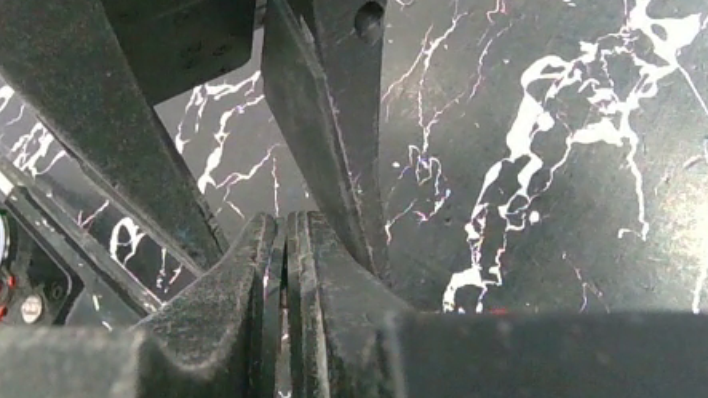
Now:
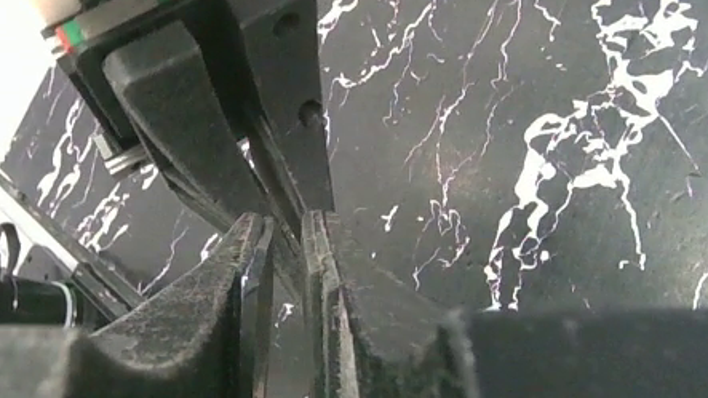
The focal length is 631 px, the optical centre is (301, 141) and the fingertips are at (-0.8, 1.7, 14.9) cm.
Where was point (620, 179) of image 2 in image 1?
[628, 137]
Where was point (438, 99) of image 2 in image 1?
[424, 30]
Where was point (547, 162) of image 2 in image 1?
[545, 111]
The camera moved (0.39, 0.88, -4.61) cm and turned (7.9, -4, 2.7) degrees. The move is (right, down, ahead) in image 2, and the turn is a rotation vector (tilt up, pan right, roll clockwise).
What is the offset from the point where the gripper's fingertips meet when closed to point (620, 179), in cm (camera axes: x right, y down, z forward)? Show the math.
In image 1: (628, 137)
Lens distortion: small
Corrected for the turn = (628, 137) rotated by (-7.9, 4, -2.7) degrees = (690, 209)
Disparity in x = 690 − 620 = 70 px
Pixels from centre = 690 − 301 = 389 px
Depth = (focal length × move right − pixels from centre × move ahead) ÷ disparity = (631 × 0.39 − 389 × (-4.61)) ÷ 70 = (246.09 − (-1793.29)) ÷ 70 = 2039.38 ÷ 70 = 29.1 cm
Right of the camera ≈ 14.9 cm
Down from the camera ≈ 1.8 cm
Offset = (right, down, depth) − fingertips = (14.9, 1.8, 29.1) − (-0.8, 1.7, 14.9) = (15.7, 0.1, 14.2) cm
Would closing now pinch that exact spot? no
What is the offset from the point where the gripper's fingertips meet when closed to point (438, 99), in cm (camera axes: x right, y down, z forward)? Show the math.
In image 1: (424, 30)
Lens distortion: small
Corrected for the turn = (424, 30) rotated by (-7.9, 4, -2.7) degrees = (465, 110)
Disparity in x = 465 − 438 = 27 px
Pixels from centre = 465 − 301 = 164 px
Depth = (focal length × move right − pixels from centre × move ahead) ÷ disparity = (631 × 0.39 − 164 × (-4.61)) ÷ 27 = (246.09 − (-756.04)) ÷ 27 = 1002.13 ÷ 27 = 37.1 cm
Right of the camera = (x − centre x) × depth ÷ focal length = (438 − 301) × 37.1 ÷ 631 = 8.1 cm
Down from the camera = (y − centre y) × depth ÷ focal length = (99 − 141) × 37.1 ÷ 631 = -2.5 cm
Offset = (right, down, depth) − fingertips = (8.1, -2.5, 37.1) − (-0.8, 1.7, 14.9) = (8.9, -4.2, 22.2) cm
Would closing now pinch that exact spot? no
